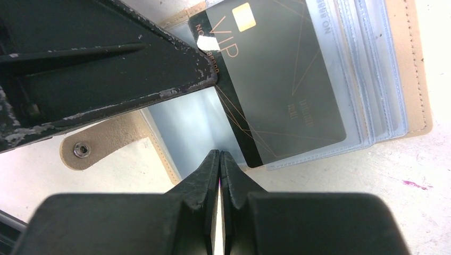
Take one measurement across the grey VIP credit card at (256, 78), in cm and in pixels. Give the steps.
True span ≈ 5.6 cm
Edge pixels: (217, 91), (322, 58)
Span in the image = sqrt((322 - 217)^2 + (91 - 58)^2) = 110 px
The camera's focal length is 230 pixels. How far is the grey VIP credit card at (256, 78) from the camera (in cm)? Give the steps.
Distance from the camera = focal length * true span / span in the image = 230 * 5.6 / 110 = 11.7 cm
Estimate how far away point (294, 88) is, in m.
0.117
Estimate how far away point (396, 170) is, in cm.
13.2
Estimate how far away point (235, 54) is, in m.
0.120
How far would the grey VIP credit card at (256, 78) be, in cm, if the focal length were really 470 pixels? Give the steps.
Distance from the camera = focal length * true span / span in the image = 470 * 5.6 / 110 = 23.9 cm
